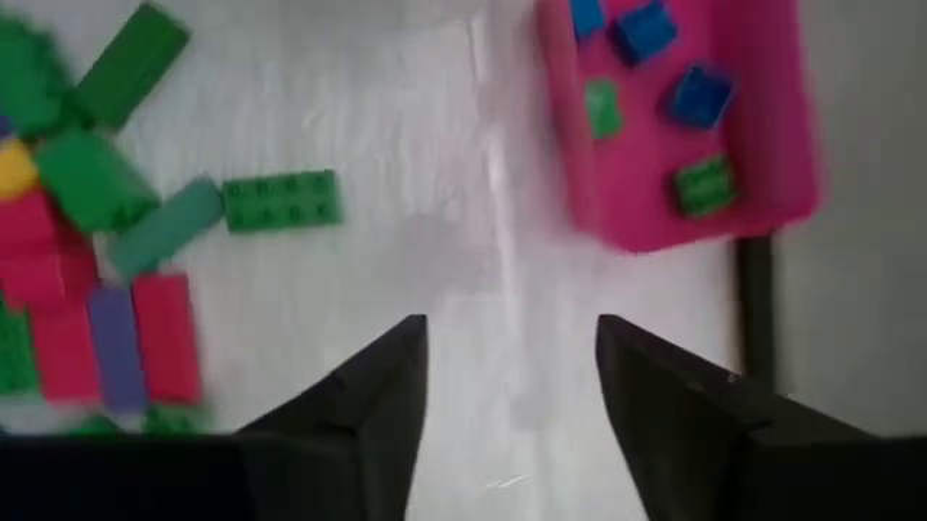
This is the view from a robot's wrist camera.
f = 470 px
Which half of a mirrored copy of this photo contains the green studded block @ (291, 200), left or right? Right
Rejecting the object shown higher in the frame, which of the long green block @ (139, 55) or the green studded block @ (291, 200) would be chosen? The green studded block
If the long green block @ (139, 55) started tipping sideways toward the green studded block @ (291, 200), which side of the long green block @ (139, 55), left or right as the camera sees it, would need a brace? Right
